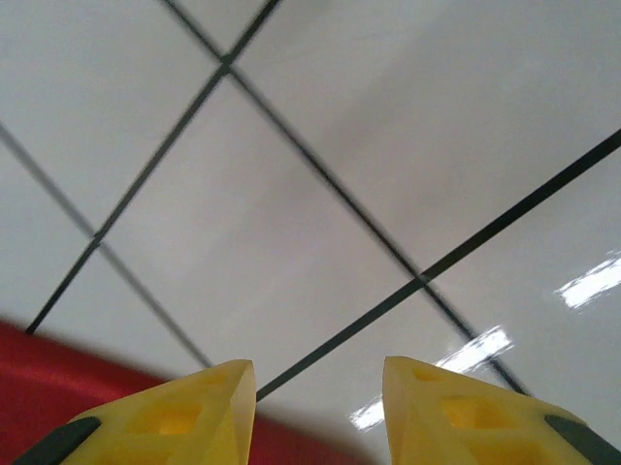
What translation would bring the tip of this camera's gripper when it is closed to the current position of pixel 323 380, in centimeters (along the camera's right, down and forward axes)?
(0.3, 2.3, 6.0)

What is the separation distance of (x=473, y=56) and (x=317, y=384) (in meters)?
0.128

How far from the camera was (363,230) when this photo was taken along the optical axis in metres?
0.131

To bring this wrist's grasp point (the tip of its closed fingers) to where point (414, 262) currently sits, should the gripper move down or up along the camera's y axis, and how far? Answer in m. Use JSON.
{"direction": "up", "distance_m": 0.026}

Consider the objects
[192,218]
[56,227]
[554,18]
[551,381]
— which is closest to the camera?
[554,18]

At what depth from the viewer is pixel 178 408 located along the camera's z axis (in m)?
0.070

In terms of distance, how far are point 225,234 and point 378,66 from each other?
0.081 m

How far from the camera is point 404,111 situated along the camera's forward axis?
117 mm

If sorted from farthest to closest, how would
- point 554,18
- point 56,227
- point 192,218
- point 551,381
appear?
point 56,227 → point 192,218 → point 551,381 → point 554,18

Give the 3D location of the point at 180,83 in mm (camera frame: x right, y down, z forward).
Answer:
(-47, -56, 138)

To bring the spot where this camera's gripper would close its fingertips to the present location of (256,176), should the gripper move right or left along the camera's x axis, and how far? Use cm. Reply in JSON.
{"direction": "left", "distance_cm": 2.1}

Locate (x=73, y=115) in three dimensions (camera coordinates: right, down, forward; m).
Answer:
(-0.098, -0.050, 0.157)

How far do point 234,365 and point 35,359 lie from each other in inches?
7.23

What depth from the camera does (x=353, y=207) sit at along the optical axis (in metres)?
0.130

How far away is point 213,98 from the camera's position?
136mm

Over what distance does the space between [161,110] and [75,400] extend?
16.4cm

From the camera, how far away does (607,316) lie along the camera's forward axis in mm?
114

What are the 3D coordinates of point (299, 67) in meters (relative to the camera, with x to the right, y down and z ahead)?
(-0.003, -0.055, 0.124)

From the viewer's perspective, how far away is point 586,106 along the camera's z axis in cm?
10.2

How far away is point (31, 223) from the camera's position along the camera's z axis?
0.599ft

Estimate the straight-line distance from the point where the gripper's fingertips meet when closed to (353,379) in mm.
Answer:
61

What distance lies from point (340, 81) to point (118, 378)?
0.560 feet

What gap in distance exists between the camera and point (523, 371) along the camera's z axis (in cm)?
12.6

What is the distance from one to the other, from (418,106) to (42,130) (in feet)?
0.516

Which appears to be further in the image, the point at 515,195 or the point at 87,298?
the point at 87,298

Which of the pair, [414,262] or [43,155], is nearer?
[414,262]
